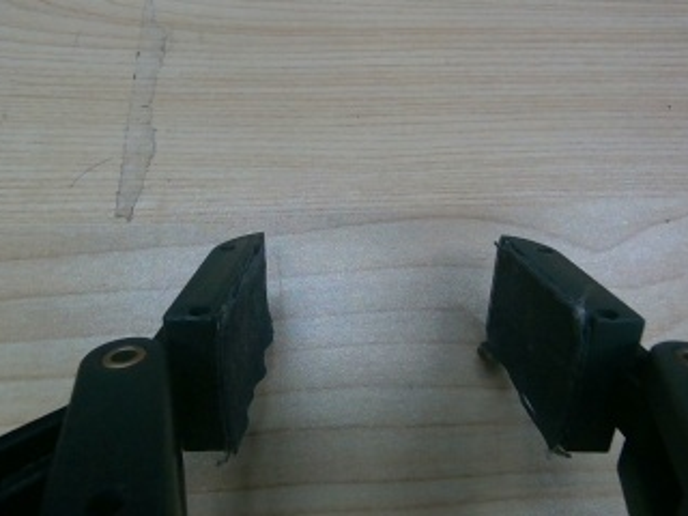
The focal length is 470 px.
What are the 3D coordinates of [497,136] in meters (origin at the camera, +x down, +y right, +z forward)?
(-0.036, 0.045, 0.137)

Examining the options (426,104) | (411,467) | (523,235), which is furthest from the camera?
(426,104)

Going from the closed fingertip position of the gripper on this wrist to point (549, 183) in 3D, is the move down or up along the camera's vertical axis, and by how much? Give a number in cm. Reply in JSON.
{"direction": "up", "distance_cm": 2.8}

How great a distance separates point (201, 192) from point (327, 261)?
1.61 inches

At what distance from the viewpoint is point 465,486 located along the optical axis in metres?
0.096

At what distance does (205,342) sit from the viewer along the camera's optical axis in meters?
0.069

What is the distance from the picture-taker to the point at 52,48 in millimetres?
153

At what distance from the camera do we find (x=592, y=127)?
139mm

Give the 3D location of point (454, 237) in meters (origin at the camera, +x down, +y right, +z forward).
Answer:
(-0.005, 0.029, 0.122)

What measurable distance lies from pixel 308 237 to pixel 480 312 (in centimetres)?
4.7

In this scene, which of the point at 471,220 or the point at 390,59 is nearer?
the point at 471,220

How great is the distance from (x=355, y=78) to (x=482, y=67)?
0.135ft

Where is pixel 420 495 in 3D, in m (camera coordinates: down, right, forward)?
(0.049, 0.016, 0.095)

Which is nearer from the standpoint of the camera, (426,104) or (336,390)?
(336,390)

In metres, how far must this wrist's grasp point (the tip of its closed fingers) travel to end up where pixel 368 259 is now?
0.009

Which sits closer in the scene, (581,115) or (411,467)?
(411,467)

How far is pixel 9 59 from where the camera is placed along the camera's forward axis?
0.151 m

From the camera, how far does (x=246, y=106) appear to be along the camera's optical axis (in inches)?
5.60

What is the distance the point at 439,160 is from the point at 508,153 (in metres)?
0.020

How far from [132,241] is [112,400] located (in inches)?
2.78

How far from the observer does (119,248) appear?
120 millimetres

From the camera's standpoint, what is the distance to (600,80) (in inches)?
5.83

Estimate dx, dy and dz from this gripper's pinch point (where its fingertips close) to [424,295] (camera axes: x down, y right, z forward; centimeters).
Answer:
(0.2, 1.2, 0.1)

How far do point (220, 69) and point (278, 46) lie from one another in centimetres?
2.1

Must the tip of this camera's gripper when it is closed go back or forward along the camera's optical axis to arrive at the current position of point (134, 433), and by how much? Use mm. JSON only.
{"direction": "back", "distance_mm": 59}

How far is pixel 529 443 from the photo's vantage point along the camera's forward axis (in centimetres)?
10.0

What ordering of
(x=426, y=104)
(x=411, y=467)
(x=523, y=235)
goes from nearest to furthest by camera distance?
(x=411, y=467) < (x=523, y=235) < (x=426, y=104)
